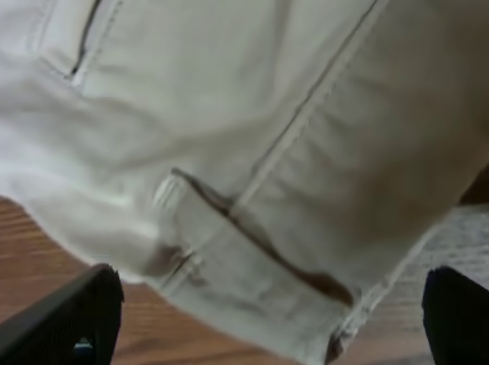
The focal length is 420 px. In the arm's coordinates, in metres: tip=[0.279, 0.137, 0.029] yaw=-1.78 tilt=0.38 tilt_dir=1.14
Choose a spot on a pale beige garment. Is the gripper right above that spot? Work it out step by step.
Pale beige garment: at (236, 78)
Where the gripper would land: (270, 288)
Error right in the image: about -0.014 m
Error up in the image: about 0.045 m
Image right, in the arm's axes = (cos(yaw), sin(yaw)) = (cos(-1.78), sin(-1.78)) = (-0.208, -0.978)
Image up, in the arm's axes = (-sin(yaw), cos(yaw)) = (0.978, -0.208)
Move = error right * image right + error up * image up = -0.014 * (-0.208, -0.978) + 0.045 * (0.978, -0.208) = (0.047, 0.004) m
New position = tip + move = (0.279, 0.137) + (0.047, 0.004) = (0.326, 0.141) m
Distance to move = sqrt(0.047^2 + 0.004^2) = 0.047 m
Lined up (within 0.02 m)? 0.047 >= 0.02, so no
